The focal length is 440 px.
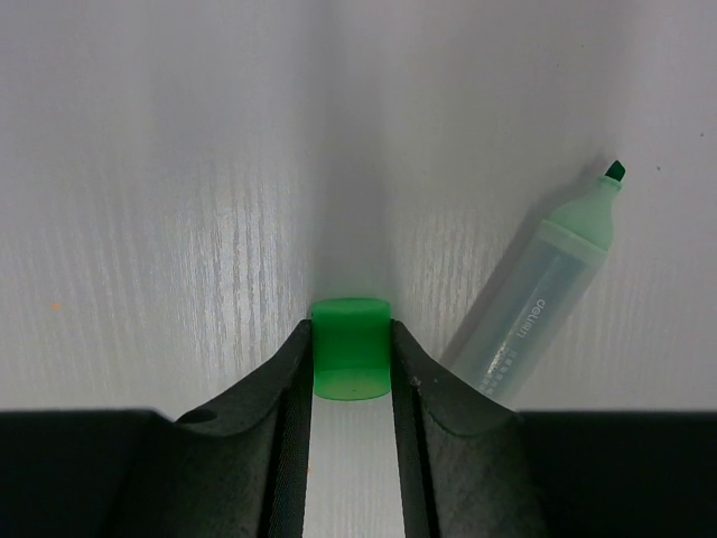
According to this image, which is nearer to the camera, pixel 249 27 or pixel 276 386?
pixel 276 386

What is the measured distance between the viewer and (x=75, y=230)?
14.3cm

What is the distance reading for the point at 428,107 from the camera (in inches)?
5.33

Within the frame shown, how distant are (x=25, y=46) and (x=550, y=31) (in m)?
0.16

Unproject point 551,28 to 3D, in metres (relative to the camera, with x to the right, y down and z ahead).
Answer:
(0.059, -0.073, 0.131)

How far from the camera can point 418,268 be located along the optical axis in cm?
14.7

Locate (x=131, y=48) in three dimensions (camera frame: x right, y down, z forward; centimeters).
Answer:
(-6.8, -6.7, 13.1)

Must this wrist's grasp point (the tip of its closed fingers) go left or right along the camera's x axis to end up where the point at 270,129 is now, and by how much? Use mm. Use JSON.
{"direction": "left", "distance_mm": 25}

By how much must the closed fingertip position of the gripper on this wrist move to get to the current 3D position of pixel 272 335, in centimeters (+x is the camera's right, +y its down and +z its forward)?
(-2.7, 0.2, 0.4)

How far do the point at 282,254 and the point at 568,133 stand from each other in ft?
0.33

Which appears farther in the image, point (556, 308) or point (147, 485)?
point (556, 308)

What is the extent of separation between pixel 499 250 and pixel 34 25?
159 millimetres

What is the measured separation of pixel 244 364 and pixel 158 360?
0.03 m

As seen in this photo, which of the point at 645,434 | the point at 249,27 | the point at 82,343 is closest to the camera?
the point at 645,434

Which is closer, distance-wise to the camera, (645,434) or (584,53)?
(645,434)

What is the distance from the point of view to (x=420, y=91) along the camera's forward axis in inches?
5.29

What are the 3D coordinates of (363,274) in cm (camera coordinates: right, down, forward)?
(0.2, 0.1, 14.8)

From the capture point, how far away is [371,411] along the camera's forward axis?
160 mm

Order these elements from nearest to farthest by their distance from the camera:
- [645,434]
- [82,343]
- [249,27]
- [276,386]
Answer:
[645,434] → [276,386] → [249,27] → [82,343]

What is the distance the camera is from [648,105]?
0.446 feet

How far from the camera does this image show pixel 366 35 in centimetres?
13.1

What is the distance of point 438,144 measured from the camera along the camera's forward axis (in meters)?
0.14

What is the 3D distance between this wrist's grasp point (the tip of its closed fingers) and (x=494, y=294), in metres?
0.05

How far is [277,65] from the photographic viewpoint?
0.13 m

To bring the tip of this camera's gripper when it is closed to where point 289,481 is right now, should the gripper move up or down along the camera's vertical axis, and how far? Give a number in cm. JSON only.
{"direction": "down", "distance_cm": 1.9}

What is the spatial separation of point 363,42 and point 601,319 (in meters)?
0.12

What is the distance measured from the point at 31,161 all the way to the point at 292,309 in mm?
96
